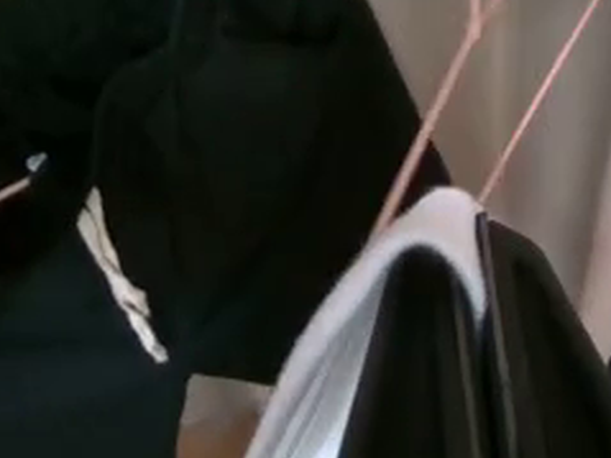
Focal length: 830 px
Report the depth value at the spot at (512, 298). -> approximately 0.110 meters
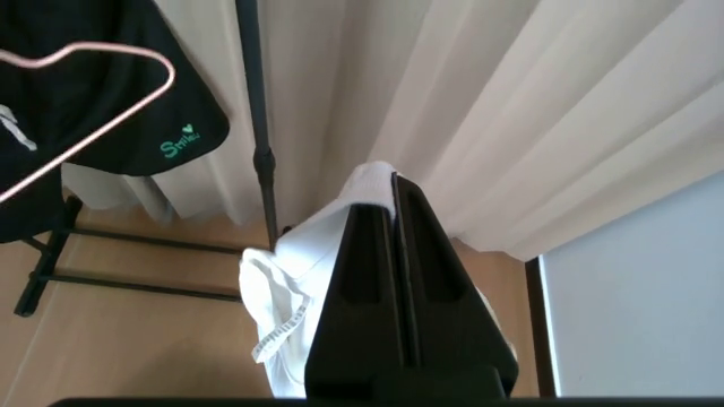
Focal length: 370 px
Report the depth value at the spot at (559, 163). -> approximately 0.883 meters
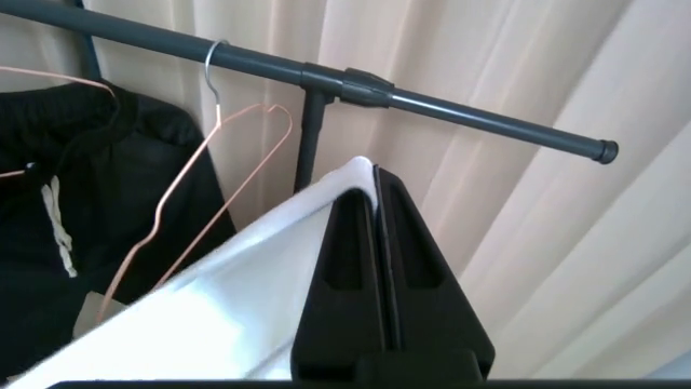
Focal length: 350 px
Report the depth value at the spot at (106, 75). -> approximately 0.568 meters
